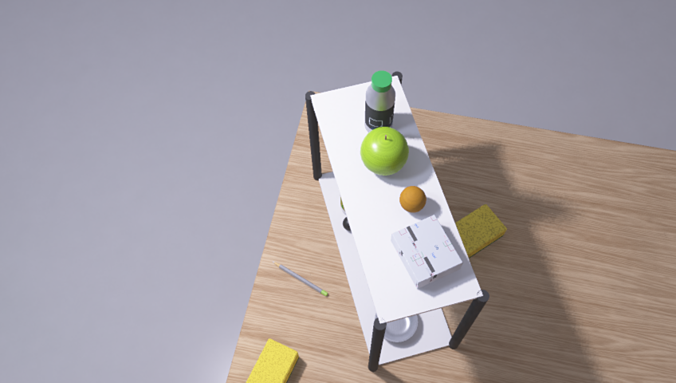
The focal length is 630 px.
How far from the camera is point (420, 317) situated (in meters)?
1.147

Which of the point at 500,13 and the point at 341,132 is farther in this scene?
the point at 500,13

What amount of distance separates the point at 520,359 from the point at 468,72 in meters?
1.402

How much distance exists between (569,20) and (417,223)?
1830 mm

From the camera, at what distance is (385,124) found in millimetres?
978

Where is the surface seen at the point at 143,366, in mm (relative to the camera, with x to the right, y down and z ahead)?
(-567, 509, 1829)

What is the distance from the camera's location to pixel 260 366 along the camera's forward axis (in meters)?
1.081

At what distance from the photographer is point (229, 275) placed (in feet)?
6.409

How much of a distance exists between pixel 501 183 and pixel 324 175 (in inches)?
14.18

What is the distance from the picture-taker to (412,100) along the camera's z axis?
224.8cm

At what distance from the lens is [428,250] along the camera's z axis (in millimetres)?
884

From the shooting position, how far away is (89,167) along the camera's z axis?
213.9 centimetres

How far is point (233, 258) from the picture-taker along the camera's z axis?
1979 millimetres

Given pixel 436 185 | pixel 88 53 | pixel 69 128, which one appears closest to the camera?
pixel 436 185

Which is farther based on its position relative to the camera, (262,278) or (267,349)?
(262,278)

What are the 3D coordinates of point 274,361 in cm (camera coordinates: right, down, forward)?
(-10.9, 29.3, 108.4)

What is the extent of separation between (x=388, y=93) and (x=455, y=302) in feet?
1.028
